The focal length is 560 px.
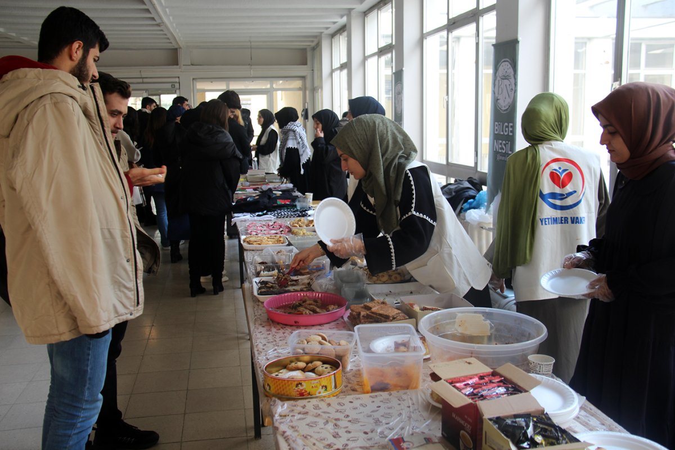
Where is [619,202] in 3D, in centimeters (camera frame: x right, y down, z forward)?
(100, -8, 197)

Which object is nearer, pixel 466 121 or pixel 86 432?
pixel 86 432

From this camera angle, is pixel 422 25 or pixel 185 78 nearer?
pixel 422 25

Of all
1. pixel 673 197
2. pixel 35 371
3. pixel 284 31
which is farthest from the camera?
pixel 284 31

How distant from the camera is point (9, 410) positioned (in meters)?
2.94

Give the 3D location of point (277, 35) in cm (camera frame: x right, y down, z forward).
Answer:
(-130, -412, 1209)

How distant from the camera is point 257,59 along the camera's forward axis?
46.5 feet

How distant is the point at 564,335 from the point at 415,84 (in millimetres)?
4800

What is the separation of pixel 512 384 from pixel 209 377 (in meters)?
2.59

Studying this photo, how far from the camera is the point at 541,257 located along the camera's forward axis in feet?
8.51

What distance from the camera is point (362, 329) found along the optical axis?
1.64 metres

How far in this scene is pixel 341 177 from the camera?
5633 mm

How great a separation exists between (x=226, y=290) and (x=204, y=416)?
2.36m

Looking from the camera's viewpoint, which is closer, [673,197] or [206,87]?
[673,197]

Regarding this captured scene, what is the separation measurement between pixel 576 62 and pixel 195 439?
347 cm

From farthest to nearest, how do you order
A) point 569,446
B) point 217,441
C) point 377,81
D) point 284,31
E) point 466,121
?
point 284,31
point 377,81
point 466,121
point 217,441
point 569,446

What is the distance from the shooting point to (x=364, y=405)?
139 cm

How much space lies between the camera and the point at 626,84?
75.1 inches

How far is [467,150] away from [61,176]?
16.0ft

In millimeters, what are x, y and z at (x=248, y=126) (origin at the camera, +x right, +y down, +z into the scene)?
(-1364, -1506, 8516)

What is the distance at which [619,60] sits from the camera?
319 cm

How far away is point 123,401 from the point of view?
3084 mm

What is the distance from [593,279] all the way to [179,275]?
4661 millimetres
